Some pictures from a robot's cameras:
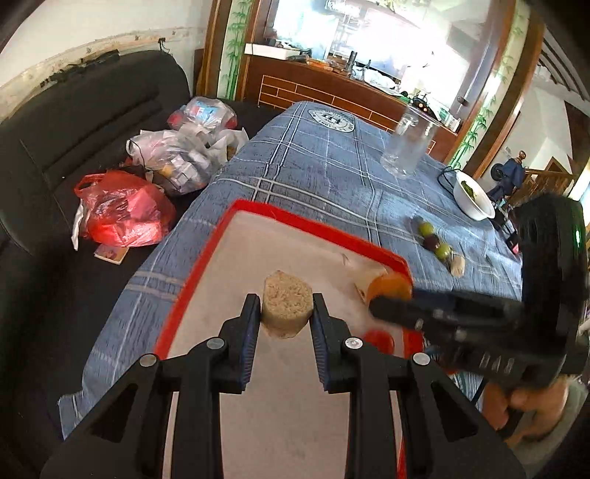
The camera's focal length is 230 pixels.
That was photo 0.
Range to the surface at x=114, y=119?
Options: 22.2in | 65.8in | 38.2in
22.2in
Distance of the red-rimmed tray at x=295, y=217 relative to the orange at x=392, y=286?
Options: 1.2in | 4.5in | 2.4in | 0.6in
4.5in
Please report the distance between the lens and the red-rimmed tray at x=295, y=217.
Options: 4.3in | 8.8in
8.8in
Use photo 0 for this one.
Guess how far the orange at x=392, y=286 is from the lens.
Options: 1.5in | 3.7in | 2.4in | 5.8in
5.8in
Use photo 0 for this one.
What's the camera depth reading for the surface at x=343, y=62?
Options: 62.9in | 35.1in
35.1in
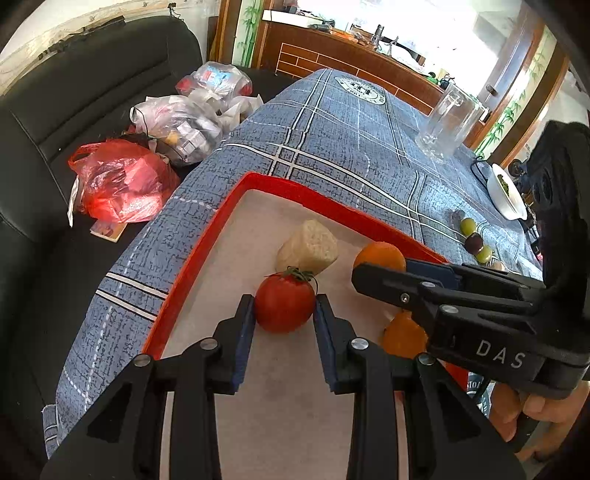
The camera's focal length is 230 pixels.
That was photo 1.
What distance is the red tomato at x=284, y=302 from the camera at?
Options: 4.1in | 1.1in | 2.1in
4.1in
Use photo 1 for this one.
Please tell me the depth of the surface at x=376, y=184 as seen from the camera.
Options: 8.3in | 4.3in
8.3in
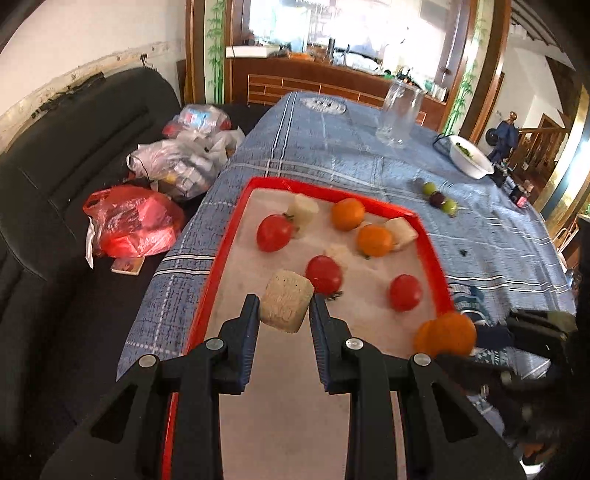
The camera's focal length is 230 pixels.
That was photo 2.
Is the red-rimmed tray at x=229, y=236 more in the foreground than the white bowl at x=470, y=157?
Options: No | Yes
Yes
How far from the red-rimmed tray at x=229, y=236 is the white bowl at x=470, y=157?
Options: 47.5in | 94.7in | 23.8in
23.8in
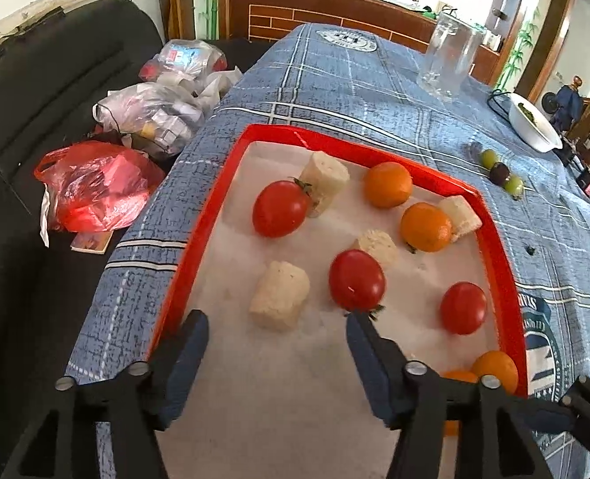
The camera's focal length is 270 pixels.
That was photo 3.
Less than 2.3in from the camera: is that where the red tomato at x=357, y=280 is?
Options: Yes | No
No
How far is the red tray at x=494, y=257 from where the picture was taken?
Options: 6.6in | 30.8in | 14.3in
6.6in
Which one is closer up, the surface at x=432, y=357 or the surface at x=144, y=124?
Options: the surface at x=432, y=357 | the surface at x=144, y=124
the surface at x=432, y=357
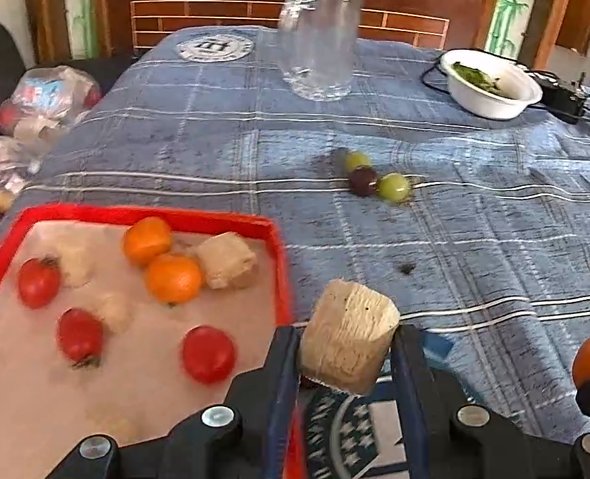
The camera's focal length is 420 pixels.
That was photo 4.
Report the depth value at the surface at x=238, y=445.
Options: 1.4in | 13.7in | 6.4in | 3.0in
3.0in
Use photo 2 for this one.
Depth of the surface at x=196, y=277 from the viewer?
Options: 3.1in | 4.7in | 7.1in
7.1in
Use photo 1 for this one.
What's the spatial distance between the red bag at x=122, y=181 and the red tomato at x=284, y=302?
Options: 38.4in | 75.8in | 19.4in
19.4in
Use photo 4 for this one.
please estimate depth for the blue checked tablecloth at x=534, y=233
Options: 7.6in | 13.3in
13.3in
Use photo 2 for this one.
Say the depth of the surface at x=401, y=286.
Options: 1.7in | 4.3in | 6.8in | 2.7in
6.8in
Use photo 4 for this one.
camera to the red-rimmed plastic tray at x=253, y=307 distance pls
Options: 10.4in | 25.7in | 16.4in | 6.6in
10.4in
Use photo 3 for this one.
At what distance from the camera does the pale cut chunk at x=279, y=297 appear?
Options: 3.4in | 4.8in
4.8in
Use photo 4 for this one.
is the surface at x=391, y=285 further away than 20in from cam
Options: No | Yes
No
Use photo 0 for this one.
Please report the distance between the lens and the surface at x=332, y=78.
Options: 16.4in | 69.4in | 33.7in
33.7in
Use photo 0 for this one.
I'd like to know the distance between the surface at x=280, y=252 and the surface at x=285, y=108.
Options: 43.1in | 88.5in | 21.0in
43.1in
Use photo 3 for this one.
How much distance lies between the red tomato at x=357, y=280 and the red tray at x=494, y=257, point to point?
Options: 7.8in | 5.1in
5.1in
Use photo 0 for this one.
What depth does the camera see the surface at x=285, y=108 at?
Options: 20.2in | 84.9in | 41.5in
41.5in
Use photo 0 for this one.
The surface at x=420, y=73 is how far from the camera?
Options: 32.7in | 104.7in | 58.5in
32.7in
